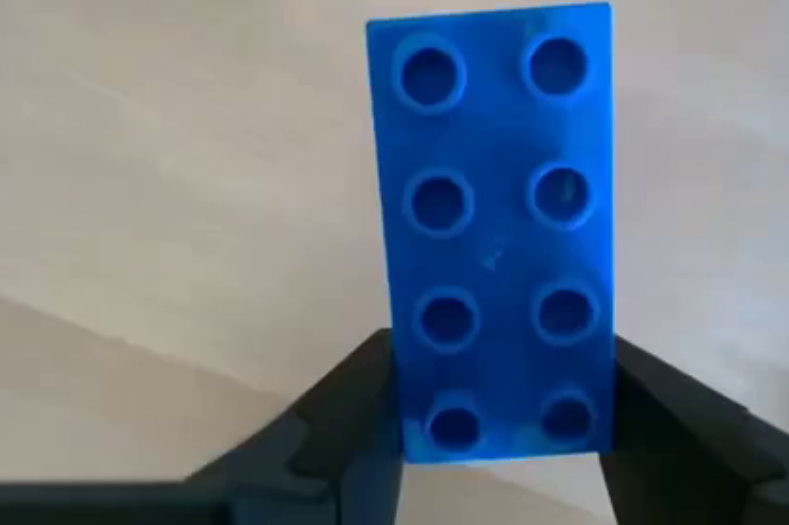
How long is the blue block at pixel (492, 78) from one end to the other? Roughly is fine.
61mm.

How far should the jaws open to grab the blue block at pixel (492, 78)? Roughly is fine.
31mm.

